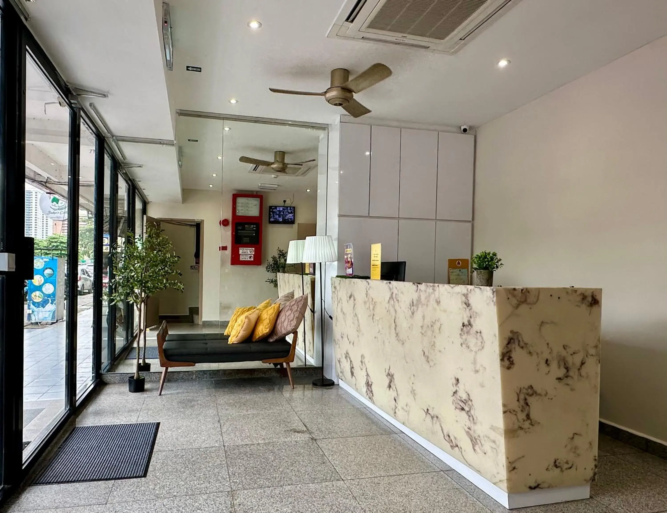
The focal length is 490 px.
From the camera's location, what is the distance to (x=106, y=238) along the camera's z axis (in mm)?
5414

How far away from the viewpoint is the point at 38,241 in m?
2.96

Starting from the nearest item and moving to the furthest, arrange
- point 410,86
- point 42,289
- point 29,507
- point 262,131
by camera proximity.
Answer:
1. point 29,507
2. point 42,289
3. point 410,86
4. point 262,131

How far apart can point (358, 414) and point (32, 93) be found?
332 cm

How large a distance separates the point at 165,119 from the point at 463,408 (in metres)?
3.37

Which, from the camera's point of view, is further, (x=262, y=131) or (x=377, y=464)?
(x=262, y=131)

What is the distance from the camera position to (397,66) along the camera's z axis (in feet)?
12.8

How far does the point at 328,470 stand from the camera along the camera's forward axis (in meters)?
2.98

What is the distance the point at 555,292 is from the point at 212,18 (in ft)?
8.86

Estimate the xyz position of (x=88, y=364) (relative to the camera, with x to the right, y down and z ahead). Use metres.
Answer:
(-2.37, 1.05, 4.70)

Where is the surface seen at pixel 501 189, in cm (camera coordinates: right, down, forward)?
(176, -70, 511)

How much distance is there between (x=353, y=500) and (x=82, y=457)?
68.7 inches

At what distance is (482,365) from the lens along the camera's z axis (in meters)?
2.55

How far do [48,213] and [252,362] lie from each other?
2.81 meters

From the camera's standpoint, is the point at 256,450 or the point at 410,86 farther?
the point at 410,86

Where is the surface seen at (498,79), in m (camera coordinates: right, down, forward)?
(1.41, -1.51, 4.15)

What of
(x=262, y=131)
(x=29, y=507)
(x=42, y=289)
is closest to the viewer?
(x=29, y=507)

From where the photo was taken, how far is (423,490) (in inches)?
107

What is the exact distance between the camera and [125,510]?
2.43 meters

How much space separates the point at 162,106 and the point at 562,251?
11.8 feet

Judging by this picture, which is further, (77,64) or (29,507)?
(77,64)

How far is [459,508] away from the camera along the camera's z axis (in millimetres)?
2535

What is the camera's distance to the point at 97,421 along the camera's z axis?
12.4 feet
